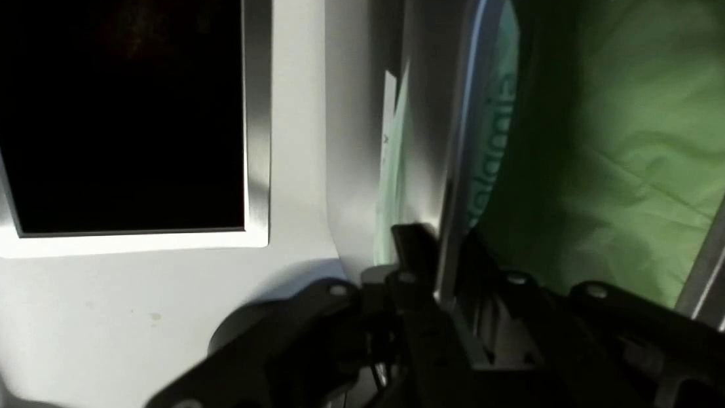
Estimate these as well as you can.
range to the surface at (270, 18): 30.2 centimeters
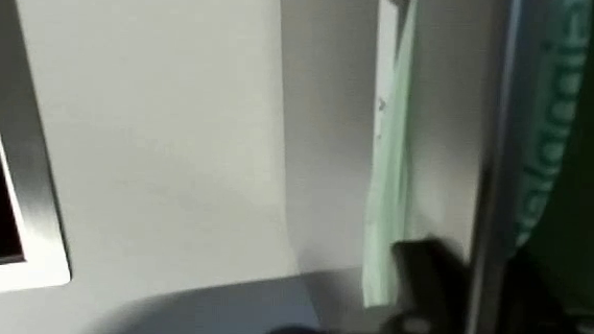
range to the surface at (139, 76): 33.2 centimeters
